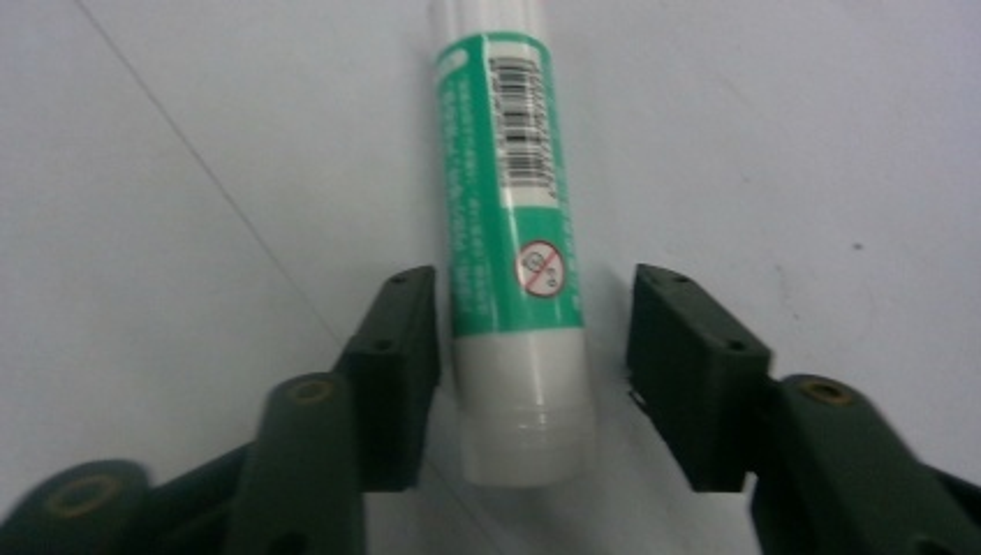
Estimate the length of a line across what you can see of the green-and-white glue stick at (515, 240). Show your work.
True span: about 2.2 cm
Opposite edges: (450, 246), (569, 236)
Apparent span = sqrt((569 - 450)^2 + (246 - 236)^2) = 119 px
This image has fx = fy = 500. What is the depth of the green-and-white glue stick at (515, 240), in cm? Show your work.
Distance = focal length * true span / apparent span = 500 * 2.2 / 119 = 9.2 cm
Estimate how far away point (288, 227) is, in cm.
11.3
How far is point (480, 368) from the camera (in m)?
0.09
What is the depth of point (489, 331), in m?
0.09
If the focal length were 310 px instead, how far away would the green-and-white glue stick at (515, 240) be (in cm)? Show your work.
Distance = focal length * true span / apparent span = 310 * 2.2 / 119 = 5.7 cm
